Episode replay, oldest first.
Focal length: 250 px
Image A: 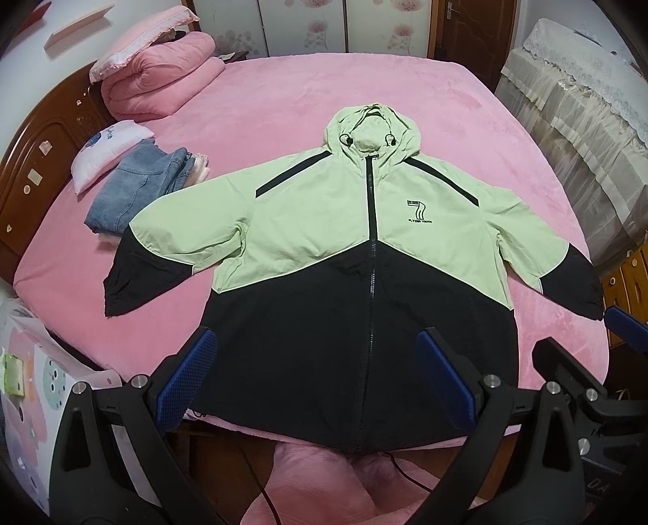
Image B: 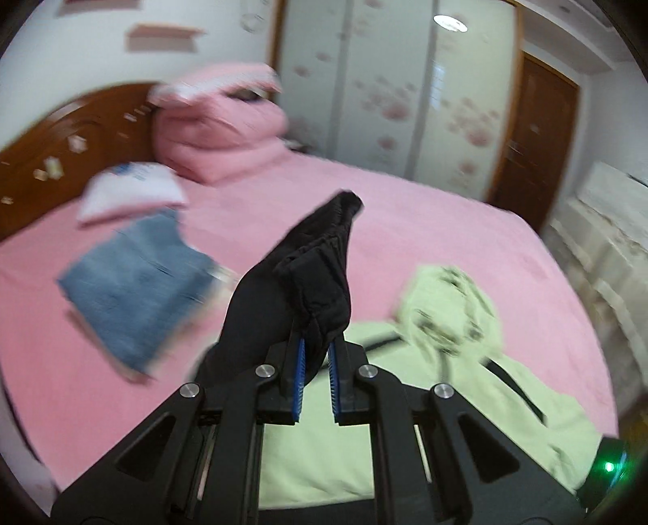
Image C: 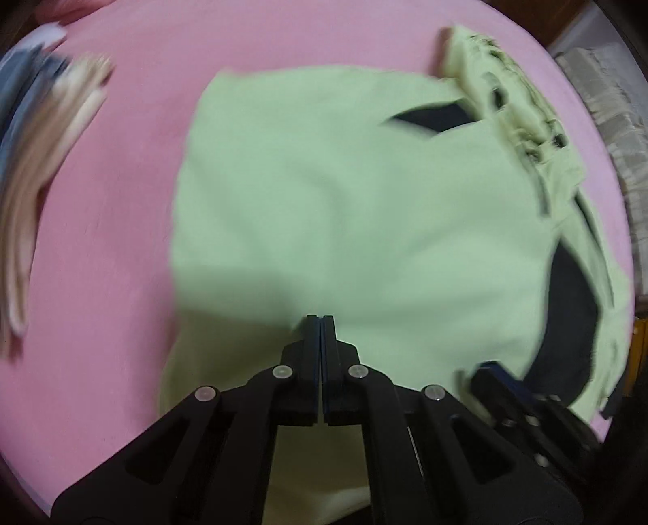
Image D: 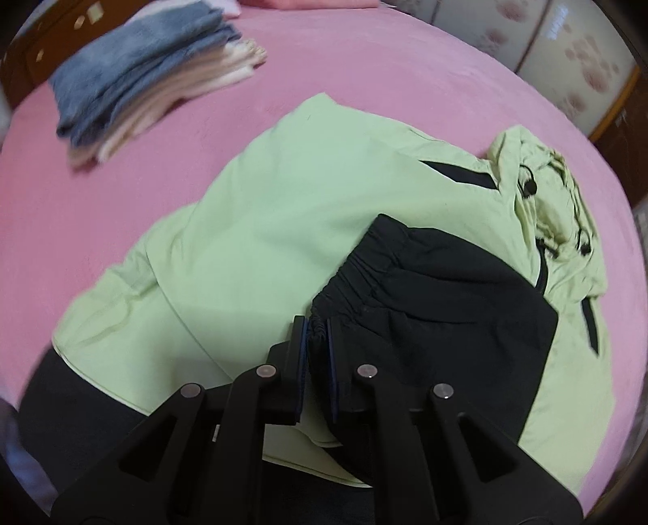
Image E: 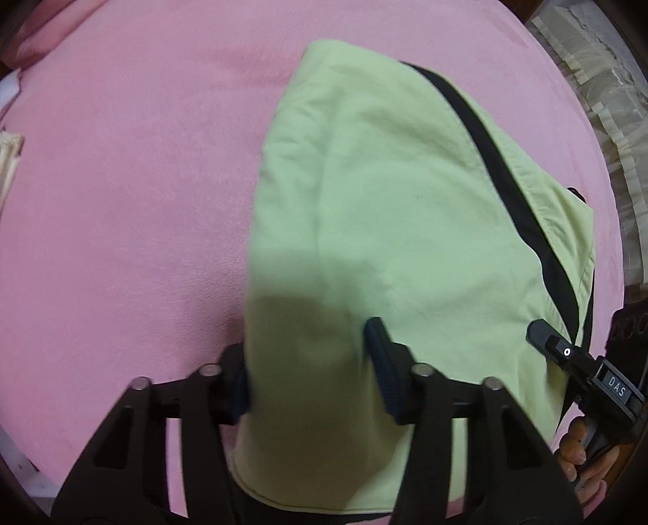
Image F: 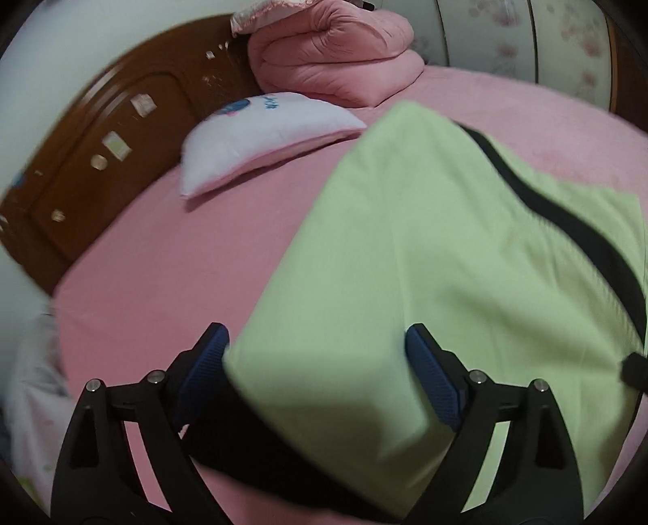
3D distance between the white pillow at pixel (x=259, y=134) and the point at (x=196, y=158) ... 15.9 cm.
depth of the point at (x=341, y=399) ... 9.4 cm.
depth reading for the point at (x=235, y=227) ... 38.8 cm.
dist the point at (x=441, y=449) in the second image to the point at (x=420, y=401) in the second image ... 1.9 cm.
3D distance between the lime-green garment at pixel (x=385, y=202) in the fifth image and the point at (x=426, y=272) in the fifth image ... 4.6 cm.
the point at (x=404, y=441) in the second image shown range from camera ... 4.6 cm.
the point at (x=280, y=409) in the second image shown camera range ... 6.3 cm.
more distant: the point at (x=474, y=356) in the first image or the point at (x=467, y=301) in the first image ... The point at (x=467, y=301) in the first image.
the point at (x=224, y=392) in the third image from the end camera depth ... 7.0 cm.
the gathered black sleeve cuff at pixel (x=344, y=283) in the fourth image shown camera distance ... 13.5 cm.
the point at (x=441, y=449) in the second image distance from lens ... 4.6 cm.
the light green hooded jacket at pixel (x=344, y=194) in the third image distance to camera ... 13.1 cm.
